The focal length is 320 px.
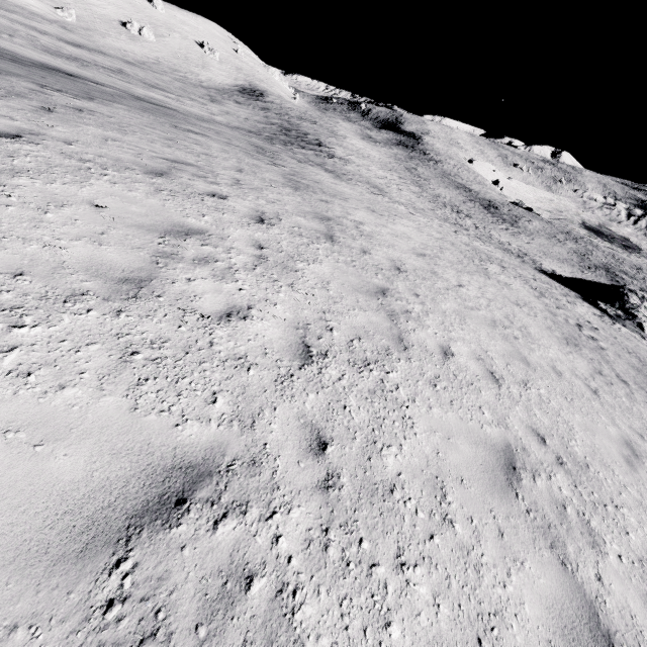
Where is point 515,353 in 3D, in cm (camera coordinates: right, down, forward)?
(477, 74, 806)

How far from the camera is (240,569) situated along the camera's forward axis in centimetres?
219

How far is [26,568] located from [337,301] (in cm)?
491

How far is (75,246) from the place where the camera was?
385 cm

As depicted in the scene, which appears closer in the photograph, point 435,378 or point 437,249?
point 435,378

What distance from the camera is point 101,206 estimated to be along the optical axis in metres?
4.71

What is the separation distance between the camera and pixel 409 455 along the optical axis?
3.71m

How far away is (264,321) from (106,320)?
1827mm

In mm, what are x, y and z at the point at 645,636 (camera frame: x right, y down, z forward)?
(3169, 3079, 3184)

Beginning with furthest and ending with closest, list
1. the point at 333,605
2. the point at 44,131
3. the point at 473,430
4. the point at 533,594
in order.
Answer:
1. the point at 44,131
2. the point at 473,430
3. the point at 533,594
4. the point at 333,605

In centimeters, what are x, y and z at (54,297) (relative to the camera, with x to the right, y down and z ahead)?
(-264, -25, 317)

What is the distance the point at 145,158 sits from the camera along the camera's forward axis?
7156 mm

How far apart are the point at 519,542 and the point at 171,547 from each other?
344 cm

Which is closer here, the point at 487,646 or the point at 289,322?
the point at 487,646

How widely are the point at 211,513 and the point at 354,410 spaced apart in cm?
195

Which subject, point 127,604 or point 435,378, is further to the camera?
point 435,378

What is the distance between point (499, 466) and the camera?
14.0ft

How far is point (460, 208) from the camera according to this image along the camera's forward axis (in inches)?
2045

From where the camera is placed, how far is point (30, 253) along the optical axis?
11.4 feet

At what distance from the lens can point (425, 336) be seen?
648cm

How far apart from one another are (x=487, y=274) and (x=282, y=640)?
1624 cm

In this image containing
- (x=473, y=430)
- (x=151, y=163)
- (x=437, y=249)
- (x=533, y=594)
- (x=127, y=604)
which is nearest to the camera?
(x=127, y=604)

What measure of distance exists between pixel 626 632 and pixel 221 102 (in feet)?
245
